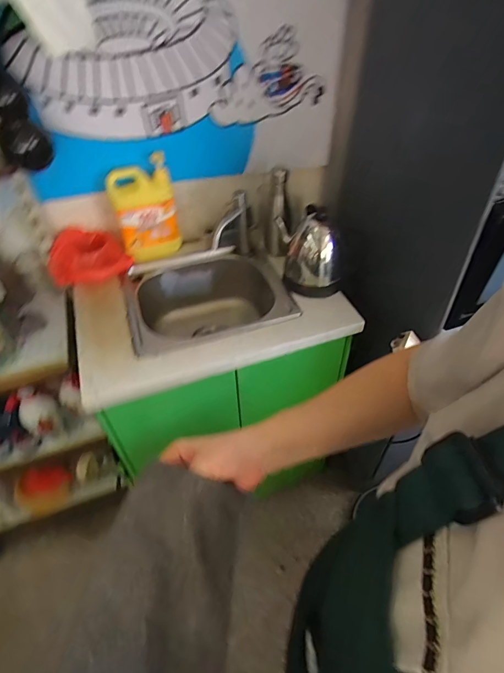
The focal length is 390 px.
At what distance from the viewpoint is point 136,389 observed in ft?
2.542

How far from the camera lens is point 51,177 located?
933 millimetres

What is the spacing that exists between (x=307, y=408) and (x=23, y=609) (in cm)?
140.3

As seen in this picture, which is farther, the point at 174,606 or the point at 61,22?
the point at 61,22

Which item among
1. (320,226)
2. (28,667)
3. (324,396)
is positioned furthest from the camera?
(28,667)

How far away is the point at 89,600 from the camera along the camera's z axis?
1.008 ft

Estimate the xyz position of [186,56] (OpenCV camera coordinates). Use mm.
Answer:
(-146, -621, 866)

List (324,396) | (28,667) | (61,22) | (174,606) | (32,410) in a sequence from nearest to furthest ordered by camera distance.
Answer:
(174,606) → (324,396) → (61,22) → (32,410) → (28,667)

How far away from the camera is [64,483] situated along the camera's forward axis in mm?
1275

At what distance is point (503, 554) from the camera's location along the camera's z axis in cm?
17.1

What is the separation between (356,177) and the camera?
4.049 feet

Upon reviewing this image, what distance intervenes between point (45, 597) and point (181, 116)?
59.01 inches

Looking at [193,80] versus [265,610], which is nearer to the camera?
[193,80]

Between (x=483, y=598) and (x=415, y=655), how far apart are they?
0.155ft

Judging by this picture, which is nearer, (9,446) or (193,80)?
(193,80)

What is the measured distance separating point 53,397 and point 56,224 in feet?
1.497

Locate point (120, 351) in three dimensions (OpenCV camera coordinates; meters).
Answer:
(-0.278, 0.031, 0.822)

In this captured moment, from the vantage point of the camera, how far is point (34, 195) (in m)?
0.957

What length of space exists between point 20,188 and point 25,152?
119 millimetres

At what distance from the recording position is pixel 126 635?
29.8cm

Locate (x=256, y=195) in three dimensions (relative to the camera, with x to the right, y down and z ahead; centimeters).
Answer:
(1.2, -36.7, 101.9)

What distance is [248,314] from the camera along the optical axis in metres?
1.128

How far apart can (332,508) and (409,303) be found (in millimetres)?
869
